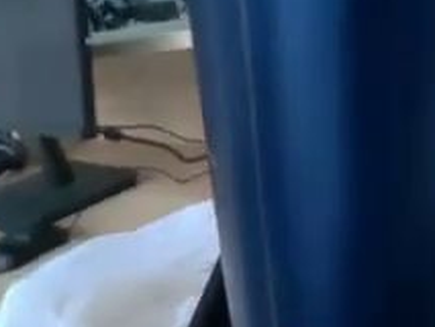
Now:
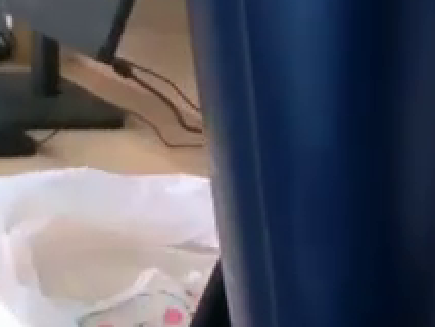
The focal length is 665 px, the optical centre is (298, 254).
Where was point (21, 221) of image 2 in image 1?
[67, 303]
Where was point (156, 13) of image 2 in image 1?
[122, 71]
